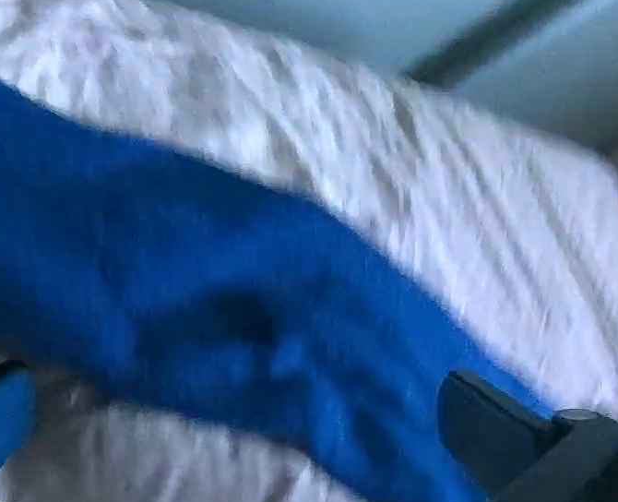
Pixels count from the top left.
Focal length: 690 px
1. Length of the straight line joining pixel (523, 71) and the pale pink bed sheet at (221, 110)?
96.5 cm
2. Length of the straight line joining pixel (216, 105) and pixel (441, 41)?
78.4 cm
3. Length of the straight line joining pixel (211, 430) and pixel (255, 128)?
12.9 cm
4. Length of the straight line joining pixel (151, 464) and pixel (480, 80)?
99.7 cm
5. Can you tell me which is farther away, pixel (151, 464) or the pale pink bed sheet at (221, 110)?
The pale pink bed sheet at (221, 110)
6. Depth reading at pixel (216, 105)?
26.3 cm
